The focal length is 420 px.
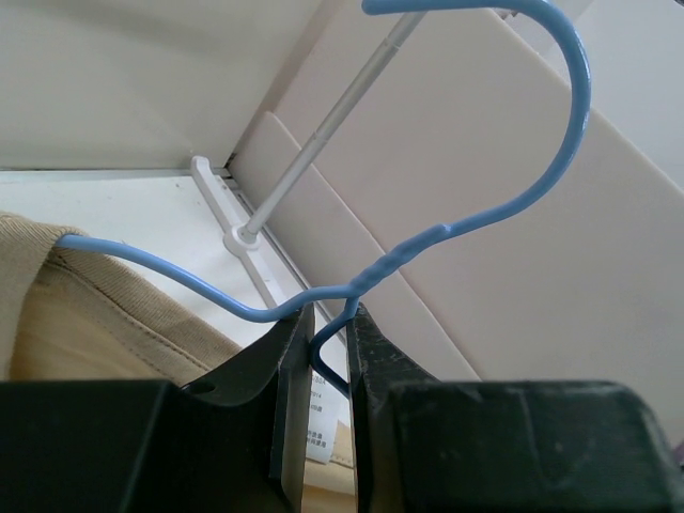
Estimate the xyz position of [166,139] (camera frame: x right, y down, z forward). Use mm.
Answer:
(-297, -205, 691)

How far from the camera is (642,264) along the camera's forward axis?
0.552m

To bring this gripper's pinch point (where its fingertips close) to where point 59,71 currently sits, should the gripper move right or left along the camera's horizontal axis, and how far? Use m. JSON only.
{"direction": "left", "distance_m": 0.330}

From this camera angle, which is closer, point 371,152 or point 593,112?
point 593,112

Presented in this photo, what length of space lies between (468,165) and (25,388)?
66.4 centimetres

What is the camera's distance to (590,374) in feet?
2.012

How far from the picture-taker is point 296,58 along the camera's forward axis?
2.414 feet

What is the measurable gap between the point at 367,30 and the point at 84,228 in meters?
0.517

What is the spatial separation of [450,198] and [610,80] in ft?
4.336

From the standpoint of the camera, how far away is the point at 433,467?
0.097ft

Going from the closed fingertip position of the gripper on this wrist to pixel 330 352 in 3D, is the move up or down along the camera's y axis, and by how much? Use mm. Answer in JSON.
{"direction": "down", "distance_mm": 138}

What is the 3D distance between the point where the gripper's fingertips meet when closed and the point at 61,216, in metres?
0.533

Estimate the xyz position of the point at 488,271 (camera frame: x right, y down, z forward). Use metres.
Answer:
(0.227, 0.015, 0.659)

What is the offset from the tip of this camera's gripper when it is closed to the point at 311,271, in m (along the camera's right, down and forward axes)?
(-0.060, 0.002, 0.675)

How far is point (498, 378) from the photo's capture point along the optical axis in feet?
2.252

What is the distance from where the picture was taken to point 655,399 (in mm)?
577

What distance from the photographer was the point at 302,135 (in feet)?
2.546

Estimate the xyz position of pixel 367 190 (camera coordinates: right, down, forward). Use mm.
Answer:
(39, -126, 734)

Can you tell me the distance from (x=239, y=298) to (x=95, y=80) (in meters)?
0.350

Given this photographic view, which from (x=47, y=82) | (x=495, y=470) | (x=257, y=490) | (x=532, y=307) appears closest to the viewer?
(x=495, y=470)

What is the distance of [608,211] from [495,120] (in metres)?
0.200

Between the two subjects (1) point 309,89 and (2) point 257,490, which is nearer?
(2) point 257,490

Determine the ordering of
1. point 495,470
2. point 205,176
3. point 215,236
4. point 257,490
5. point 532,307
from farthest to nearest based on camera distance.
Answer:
1. point 205,176
2. point 215,236
3. point 532,307
4. point 257,490
5. point 495,470

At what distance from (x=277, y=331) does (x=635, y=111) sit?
6.142 feet

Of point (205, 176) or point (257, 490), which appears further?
point (205, 176)

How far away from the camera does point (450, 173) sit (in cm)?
65.7

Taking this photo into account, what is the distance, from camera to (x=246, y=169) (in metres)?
0.856
